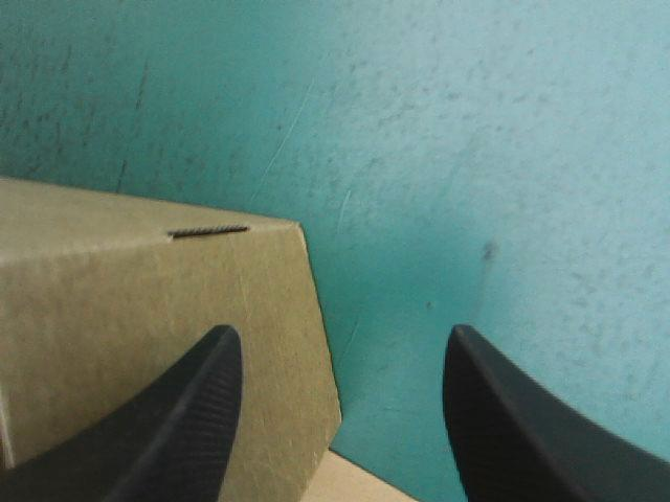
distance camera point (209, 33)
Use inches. 10.6 inches
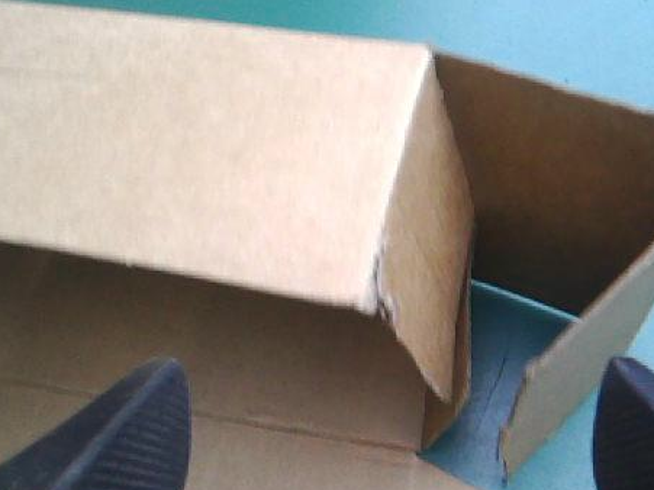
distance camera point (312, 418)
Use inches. 14.7 inches
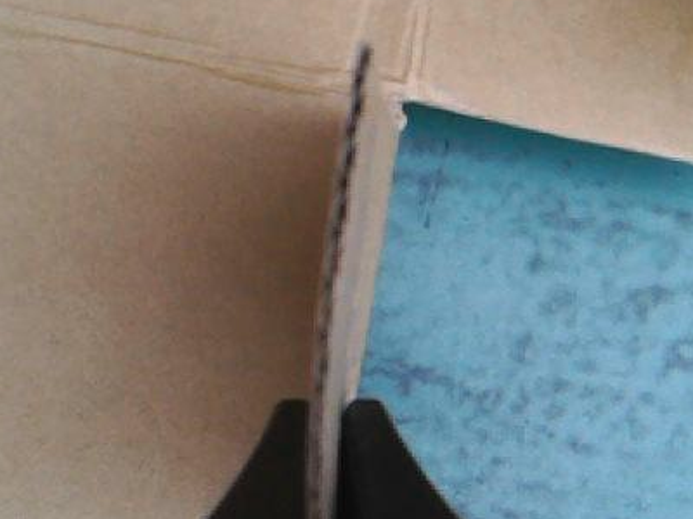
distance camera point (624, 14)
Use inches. 7.9 inches
